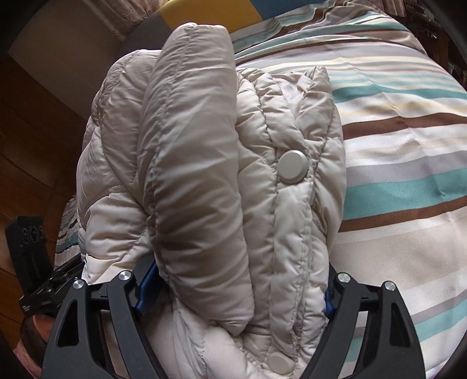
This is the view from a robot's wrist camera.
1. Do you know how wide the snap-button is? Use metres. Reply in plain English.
Probably around 0.014 meters.
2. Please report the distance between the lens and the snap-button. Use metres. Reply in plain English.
0.075 meters.
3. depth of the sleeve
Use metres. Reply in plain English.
Close to 0.063 meters.
